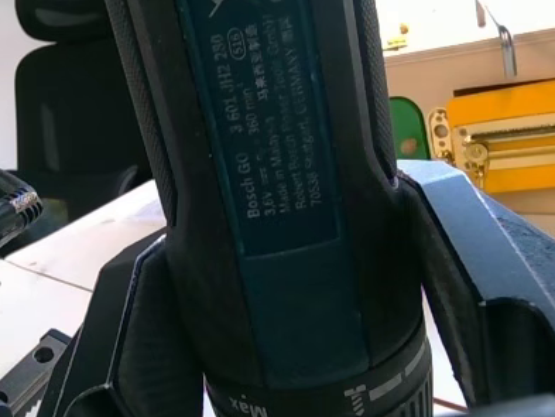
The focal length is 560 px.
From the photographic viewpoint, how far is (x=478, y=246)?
0.213 feet

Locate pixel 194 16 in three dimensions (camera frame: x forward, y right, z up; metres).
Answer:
(0.060, -0.009, 0.021)

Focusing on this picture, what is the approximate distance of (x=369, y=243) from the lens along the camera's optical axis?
7.2cm

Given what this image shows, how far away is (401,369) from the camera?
8.1cm

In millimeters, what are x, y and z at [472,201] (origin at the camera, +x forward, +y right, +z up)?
(73, 25, 1)

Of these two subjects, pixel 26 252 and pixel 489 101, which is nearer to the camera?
pixel 489 101

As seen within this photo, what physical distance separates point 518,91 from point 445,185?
288 mm

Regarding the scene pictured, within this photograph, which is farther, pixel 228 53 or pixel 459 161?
pixel 459 161

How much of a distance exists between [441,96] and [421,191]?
0.297 m

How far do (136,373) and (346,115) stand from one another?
40 millimetres

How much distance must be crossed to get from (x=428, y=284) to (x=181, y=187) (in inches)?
1.42

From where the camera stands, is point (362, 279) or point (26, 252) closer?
point (362, 279)

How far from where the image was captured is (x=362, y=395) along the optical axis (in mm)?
79

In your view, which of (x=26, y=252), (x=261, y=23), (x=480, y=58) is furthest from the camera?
(x=26, y=252)

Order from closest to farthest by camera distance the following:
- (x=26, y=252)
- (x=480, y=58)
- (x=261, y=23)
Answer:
(x=261, y=23)
(x=480, y=58)
(x=26, y=252)

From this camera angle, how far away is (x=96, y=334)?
68 mm

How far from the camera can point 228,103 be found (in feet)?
0.207

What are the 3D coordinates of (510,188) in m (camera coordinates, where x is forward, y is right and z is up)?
(0.357, 0.146, 0.013)

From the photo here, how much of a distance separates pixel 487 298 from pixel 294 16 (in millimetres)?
37

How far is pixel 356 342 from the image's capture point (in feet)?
0.249

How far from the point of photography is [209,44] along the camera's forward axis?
0.061 meters

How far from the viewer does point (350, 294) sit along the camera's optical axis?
7.4 cm
